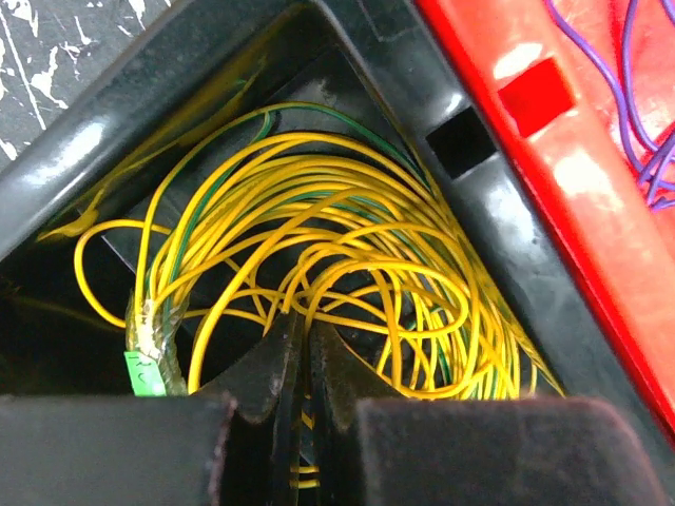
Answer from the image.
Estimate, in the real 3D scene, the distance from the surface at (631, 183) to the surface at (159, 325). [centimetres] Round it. 10
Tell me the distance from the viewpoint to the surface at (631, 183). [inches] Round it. 2
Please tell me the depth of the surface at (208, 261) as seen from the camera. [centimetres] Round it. 11
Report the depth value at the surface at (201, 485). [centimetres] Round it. 3
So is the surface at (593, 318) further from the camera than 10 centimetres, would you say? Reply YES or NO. NO
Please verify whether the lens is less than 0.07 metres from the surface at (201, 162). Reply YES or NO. NO
